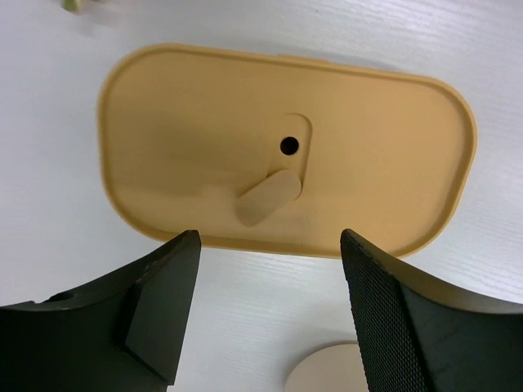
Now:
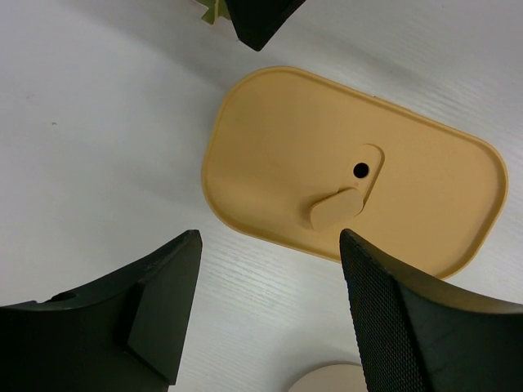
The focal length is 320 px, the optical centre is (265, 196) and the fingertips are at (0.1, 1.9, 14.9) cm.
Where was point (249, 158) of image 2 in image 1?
[153, 161]
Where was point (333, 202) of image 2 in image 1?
[263, 189]
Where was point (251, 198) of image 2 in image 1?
[170, 204]
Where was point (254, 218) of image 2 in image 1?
[180, 225]
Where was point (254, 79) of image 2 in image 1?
[123, 70]
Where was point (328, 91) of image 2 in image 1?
[218, 62]
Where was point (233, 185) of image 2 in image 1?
[146, 195]
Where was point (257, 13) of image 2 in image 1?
out of view
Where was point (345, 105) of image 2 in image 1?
[245, 74]
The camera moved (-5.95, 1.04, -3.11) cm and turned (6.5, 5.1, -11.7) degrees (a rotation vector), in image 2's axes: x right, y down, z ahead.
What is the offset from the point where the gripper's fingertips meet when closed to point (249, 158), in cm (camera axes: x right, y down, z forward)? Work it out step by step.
In image 1: (153, 161)
Lens distortion: small
Corrected for the turn = (153, 161) rotated by (-6.5, -5.1, 11.7) degrees = (128, 171)
Shift in x = 128 - 249 = -121 px
Pixels from centre = 128 - 265 = -137 px
Depth = (focal length · move right - pixels from centre · move ahead) / shift = (320 · (-5.95) - (-137) · (-3.11)) / (-121) = (-1904 - 426.07) / (-121) = -2330.07 / (-121) = 19.3 cm
Right of the camera = (x - centre x) · depth / focal length = (249 - 265) · 19.3 / 320 = -1.0 cm
Down from the camera = (y - centre y) · depth / focal length = (158 - 196) · 19.3 / 320 = -2.3 cm
Offset = (right, down, depth) - fingertips = (-1.0, -2.3, 19.3) - (0.1, 1.9, 14.9) = (-1.1, -4.2, 4.4) cm
Between the fingers? no
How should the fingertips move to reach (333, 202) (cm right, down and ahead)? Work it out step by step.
In image 1: (263, 189)
Lens distortion: small
Corrected for the turn = (263, 189) rotated by (-6.5, -5.1, 11.7) degrees = (232, 222)
Shift in x = 232 - 333 = -101 px
Pixels from centre = 232 - 265 = -33 px
Depth = (focal length · move right - pixels from centre · move ahead) / shift = (320 · (-5.95) - (-33) · (-3.11)) / (-101) = (-1904 - 102.63) / (-101) = -2006.63 / (-101) = 19.9 cm
Right of the camera = (x - centre x) · depth / focal length = (333 - 265) · 19.9 / 320 = 4.2 cm
Down from the camera = (y - centre y) · depth / focal length = (202 - 196) · 19.9 / 320 = 0.4 cm
Offset = (right, down, depth) - fingertips = (4.2, 0.4, 19.9) - (0.1, 1.9, 14.9) = (4.1, -1.5, 5.0) cm
Between the fingers? no
